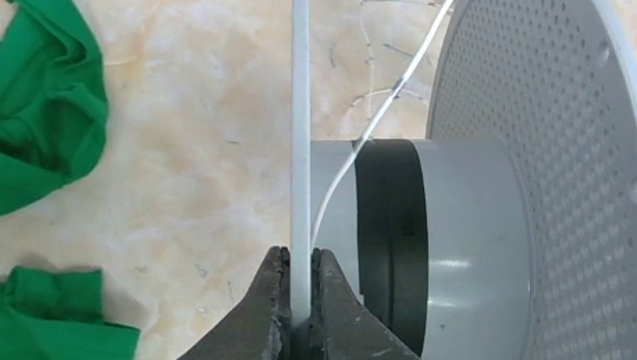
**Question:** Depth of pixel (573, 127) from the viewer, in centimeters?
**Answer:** 13.4 cm

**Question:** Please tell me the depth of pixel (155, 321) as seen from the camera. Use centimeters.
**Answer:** 38.0 cm

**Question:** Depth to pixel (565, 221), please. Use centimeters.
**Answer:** 13.8 cm

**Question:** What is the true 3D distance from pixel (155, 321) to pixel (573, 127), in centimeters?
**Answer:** 31.1 cm

